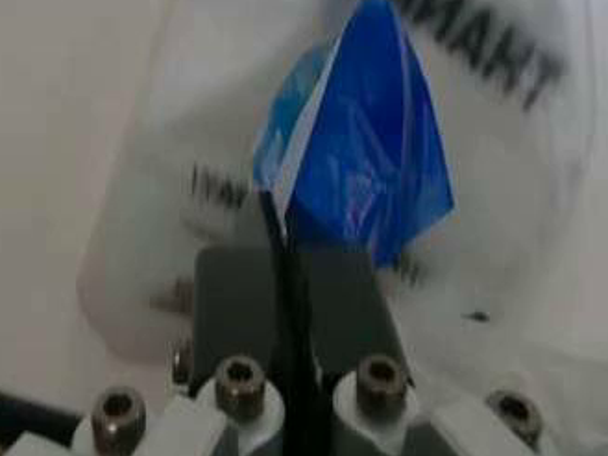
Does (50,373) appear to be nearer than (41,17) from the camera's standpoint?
No

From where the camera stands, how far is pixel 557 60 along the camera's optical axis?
42.6cm

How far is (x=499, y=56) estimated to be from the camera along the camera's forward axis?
16.58 inches

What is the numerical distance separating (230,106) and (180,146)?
3.7 centimetres

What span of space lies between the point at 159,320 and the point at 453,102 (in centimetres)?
23.1

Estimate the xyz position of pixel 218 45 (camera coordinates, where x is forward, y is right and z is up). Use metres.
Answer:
(0.354, -0.051, 0.082)

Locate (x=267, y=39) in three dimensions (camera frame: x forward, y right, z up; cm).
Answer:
(36.2, -2.3, 8.5)

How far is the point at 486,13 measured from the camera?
0.409 metres

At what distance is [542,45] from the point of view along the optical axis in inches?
16.59

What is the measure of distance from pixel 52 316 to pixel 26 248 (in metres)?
0.048

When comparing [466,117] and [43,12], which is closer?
[43,12]

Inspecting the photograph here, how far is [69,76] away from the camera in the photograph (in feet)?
1.209

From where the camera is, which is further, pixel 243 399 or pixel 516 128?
pixel 516 128

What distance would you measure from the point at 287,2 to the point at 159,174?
11.1 cm

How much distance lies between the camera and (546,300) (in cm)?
53.7

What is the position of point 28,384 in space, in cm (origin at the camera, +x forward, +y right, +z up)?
(45.3, -22.0, -9.4)

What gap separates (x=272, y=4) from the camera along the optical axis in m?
0.357

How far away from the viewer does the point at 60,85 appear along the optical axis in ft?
1.213

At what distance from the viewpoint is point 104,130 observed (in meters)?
0.387

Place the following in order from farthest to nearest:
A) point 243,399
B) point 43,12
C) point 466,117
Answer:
1. point 466,117
2. point 43,12
3. point 243,399

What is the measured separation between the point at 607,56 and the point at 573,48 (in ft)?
0.188

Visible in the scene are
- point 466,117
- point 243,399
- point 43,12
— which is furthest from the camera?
point 466,117

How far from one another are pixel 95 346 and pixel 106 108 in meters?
0.147
